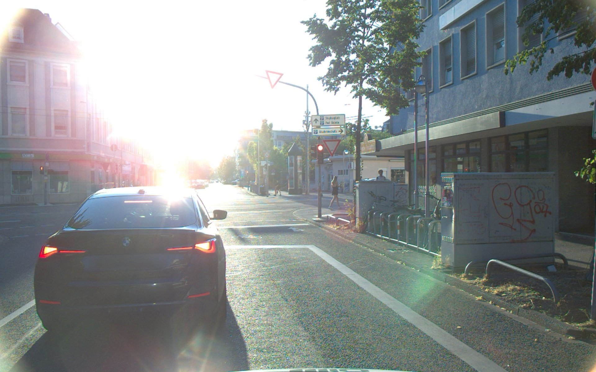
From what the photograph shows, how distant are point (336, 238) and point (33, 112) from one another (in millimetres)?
33386

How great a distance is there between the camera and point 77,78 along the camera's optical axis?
40.3m

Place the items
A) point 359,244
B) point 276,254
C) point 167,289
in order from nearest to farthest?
1. point 167,289
2. point 276,254
3. point 359,244

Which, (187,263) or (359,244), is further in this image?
(359,244)

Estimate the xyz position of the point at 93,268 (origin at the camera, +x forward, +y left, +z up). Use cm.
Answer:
(451, 188, -74)

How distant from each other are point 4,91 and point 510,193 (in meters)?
39.2

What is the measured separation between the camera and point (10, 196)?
37708mm

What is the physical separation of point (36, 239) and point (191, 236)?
12376 millimetres

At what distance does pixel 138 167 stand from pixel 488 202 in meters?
62.9

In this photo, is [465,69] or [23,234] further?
[465,69]

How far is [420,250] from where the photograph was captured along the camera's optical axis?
1086cm

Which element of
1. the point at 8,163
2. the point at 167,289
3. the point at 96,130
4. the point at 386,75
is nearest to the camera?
the point at 167,289

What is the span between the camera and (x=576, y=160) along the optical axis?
44.3 feet

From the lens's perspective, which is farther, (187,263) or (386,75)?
(386,75)

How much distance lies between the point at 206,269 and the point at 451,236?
18.5 ft

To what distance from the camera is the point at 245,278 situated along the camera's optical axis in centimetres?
802

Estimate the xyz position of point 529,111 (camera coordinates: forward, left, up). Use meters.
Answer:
(12.23, -5.53, 1.66)

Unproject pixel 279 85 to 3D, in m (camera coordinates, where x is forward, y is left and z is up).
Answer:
(21.58, 1.01, 4.00)

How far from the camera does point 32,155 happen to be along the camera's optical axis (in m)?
38.1

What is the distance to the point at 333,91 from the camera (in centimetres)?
1613

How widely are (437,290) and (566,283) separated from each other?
1.71 metres

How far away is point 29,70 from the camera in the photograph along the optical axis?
126 feet

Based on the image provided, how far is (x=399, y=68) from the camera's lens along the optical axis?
53.8ft
